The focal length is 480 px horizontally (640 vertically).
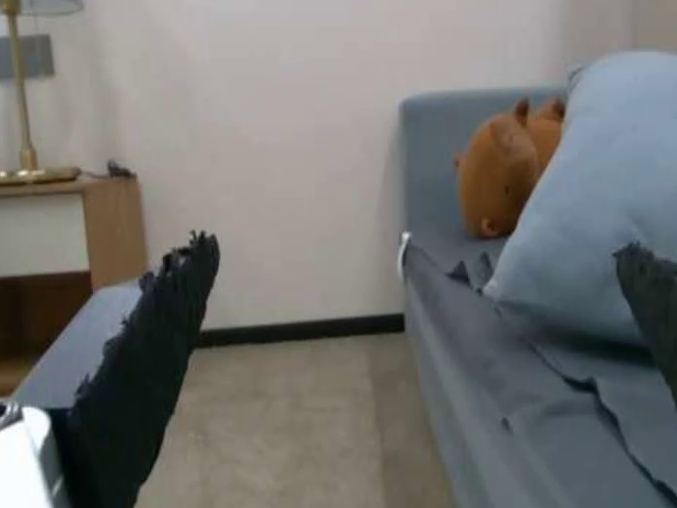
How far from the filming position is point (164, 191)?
61.24 inches

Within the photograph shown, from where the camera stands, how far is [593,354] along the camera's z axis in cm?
47.2

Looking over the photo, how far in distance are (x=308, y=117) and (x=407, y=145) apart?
1.093 feet

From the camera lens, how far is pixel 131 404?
0.08m

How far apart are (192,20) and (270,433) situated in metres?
0.97

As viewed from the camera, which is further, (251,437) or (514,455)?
(251,437)

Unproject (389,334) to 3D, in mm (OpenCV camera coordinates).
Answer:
(174, 203, 1595)

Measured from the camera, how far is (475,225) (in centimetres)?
108.2

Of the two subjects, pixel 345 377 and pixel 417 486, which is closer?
pixel 417 486

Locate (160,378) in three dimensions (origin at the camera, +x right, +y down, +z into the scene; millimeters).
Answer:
(-33, 18, 92)

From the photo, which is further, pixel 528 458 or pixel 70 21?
pixel 70 21

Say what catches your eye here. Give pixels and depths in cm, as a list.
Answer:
- sofa (511, 449): 40.7 cm

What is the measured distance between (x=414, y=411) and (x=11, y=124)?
137.6 centimetres

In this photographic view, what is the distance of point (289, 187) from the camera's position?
60.97 inches

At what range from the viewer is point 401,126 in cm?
144.4

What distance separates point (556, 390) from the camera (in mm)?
420

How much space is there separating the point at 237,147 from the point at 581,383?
4.210ft

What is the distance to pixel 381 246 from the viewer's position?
1569 millimetres
